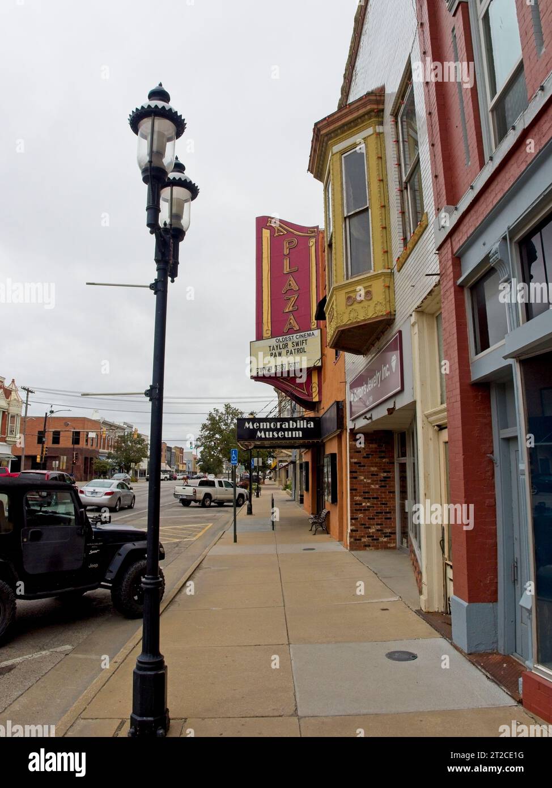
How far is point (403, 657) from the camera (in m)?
5.258
